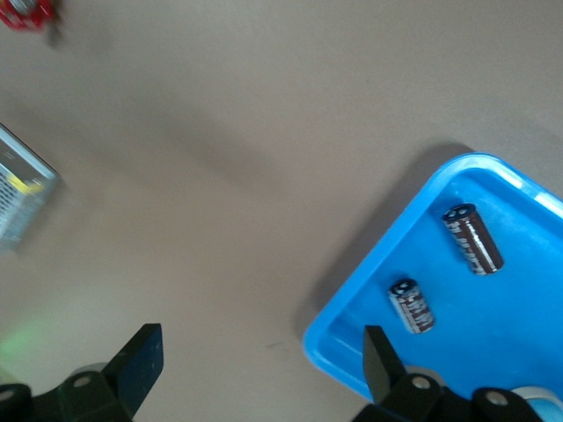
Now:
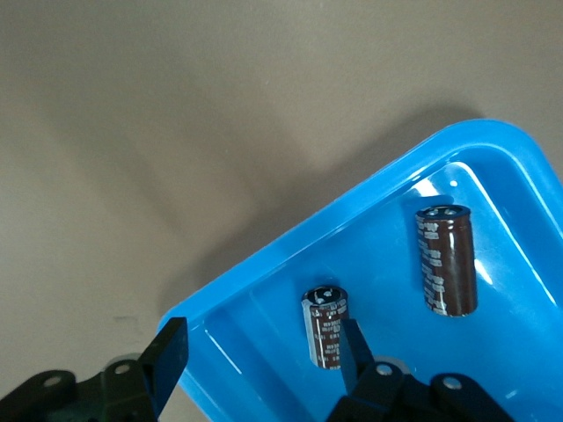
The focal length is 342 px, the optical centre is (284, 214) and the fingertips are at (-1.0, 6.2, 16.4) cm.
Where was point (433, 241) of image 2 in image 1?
[458, 233]
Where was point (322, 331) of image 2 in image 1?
[409, 310]
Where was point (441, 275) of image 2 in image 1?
[472, 252]
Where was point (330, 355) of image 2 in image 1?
[419, 324]
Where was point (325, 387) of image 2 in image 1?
[425, 343]
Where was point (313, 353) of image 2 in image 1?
[408, 326]
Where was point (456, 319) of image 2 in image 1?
[493, 274]
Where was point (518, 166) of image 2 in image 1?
[495, 174]
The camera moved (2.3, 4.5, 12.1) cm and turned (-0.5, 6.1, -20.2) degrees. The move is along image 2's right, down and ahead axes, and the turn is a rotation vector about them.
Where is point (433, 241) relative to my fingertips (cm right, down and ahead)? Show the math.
Same point in image 1: (458, 233)
Lens distortion: small
Without the rotation = (458, 233) rotated by (0.5, -6.1, 20.2) degrees = (399, 279)
Disparity in y = 279 − 241 = 38 px
Pixels from centre = 279 − 214 = 65 px
Depth = (focal length × move down − pixels from centre × move ahead) / disparity = (342 × 4.5 − 65 × 12.1) / 38 = (1539 − 786.5) / 38 = 752.5 / 38 = 19.8 cm
Right of the camera = (x − centre x) × depth / focal length = (433 − 284) × 19.8 / 342 = 8.6 cm
Down from the camera = (y − centre y) × depth / focal length = (241 − 214) × 19.8 / 342 = 1.6 cm
From the fingertips = (right, down, depth) − fingertips = (8.6, 1.6, 19.8) − (-1.0, 6.2, 16.4) = (9.6, -4.6, 3.4) cm
If I closed now, would that point be between the fingertips? no
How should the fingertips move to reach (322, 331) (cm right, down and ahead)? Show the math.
Same point in image 1: (409, 310)
Lens distortion: small
Without the rotation = (409, 310) rotated by (0.5, -6.1, 20.2) degrees = (331, 334)
Disparity in x = 331 − 322 = 9 px, too small to triangulate
Estimated depth ≈ 21.1 cm
Right of the camera = (x − centre x) × depth / focal length = (322 − 284) × 21.1 / 342 = 2.3 cm
Down from the camera = (y − centre y) × depth / focal length = (331 − 214) × 21.1 / 342 = 7.2 cm
From the fingertips = (right, down, depth) − fingertips = (2.3, 7.2, 21.1) − (-1.0, 6.2, 16.4) = (3.3, 1.0, 4.7) cm
If I closed now, would that point be between the fingertips? no
